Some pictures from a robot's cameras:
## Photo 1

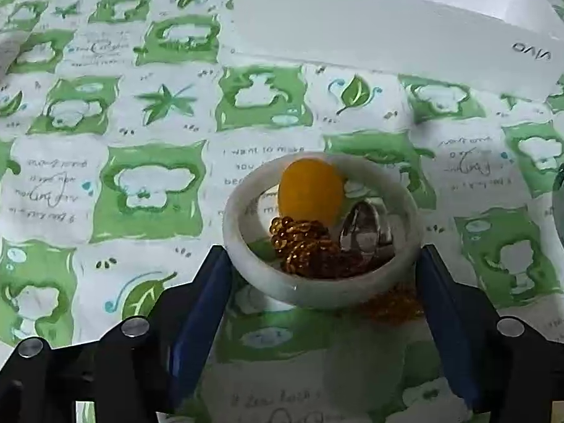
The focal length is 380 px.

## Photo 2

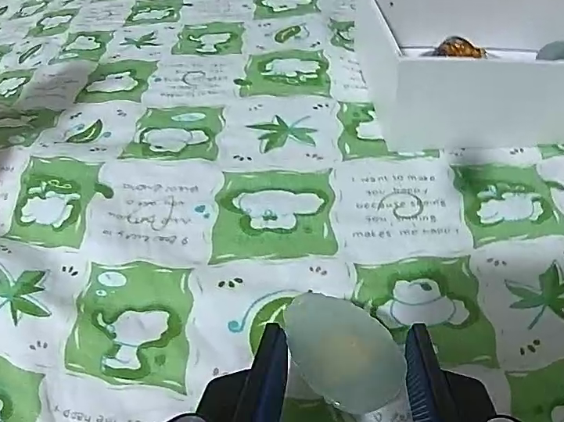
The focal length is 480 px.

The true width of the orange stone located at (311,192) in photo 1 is 23 millimetres.
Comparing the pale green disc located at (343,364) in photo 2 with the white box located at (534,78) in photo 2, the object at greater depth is the white box.
